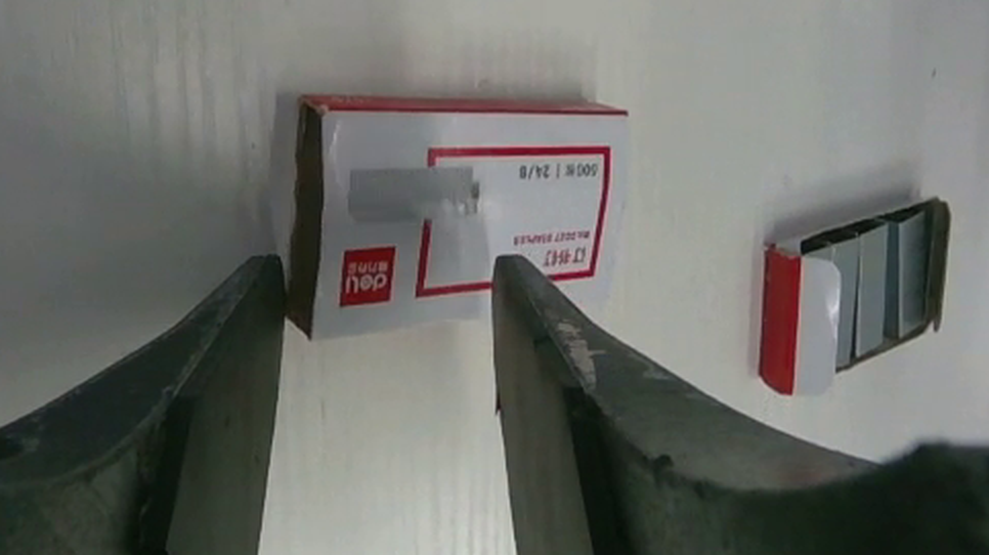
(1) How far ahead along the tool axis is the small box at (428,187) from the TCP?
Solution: About 0.5 in.
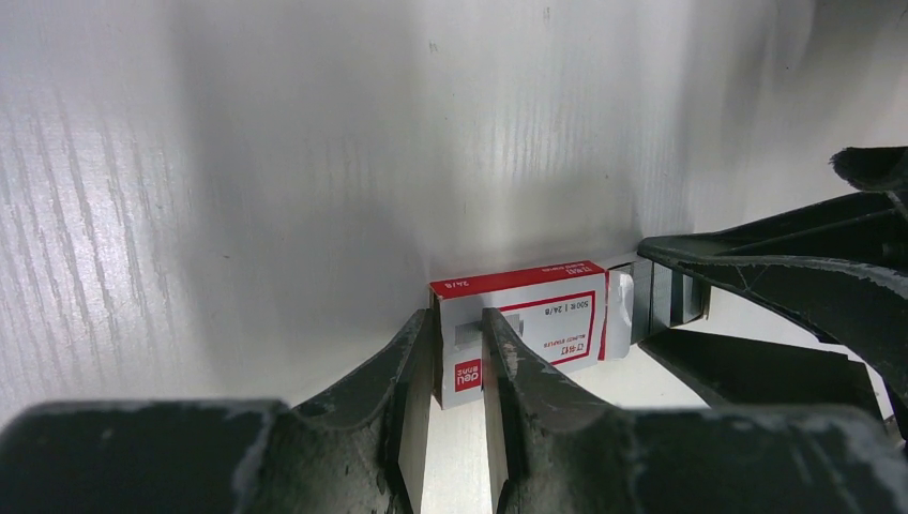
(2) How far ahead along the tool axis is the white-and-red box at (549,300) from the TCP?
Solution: About 0.4 in.
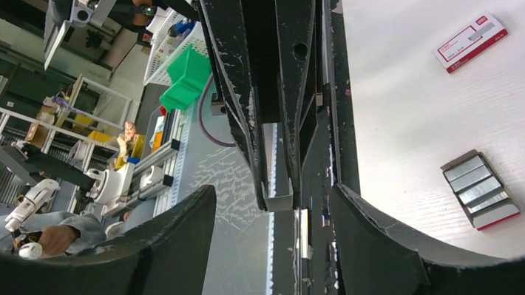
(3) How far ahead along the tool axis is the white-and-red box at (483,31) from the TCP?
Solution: About 9.8 in.
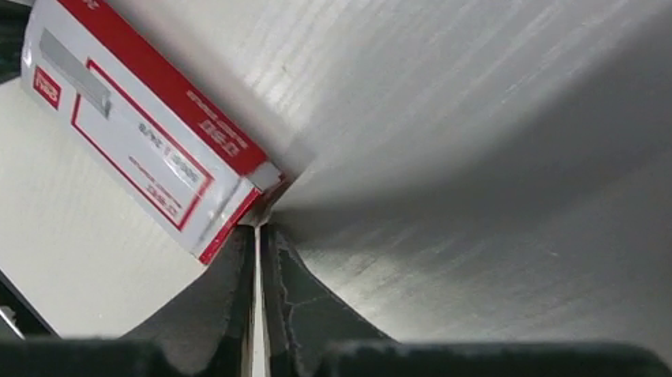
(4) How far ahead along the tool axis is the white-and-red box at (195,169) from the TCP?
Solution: About 0.2 in.
